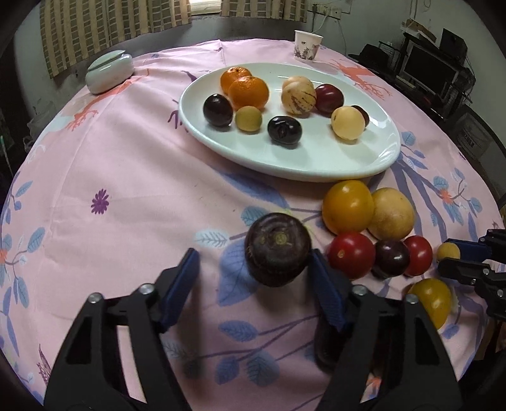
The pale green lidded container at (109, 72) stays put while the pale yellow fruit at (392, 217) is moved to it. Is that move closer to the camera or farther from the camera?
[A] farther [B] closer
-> A
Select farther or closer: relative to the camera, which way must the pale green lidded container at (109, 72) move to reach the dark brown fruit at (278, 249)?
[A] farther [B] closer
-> B
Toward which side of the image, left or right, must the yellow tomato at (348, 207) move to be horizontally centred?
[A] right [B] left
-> B
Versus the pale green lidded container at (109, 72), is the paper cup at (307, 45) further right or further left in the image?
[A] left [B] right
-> B
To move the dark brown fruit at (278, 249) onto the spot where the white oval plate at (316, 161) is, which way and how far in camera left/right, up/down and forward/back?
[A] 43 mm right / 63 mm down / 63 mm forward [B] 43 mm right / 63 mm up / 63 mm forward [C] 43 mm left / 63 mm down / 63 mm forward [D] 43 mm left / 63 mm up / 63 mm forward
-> B
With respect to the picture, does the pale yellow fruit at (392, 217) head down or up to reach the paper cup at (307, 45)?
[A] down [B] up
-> B
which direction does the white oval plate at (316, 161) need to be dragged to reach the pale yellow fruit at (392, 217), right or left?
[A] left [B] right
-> B
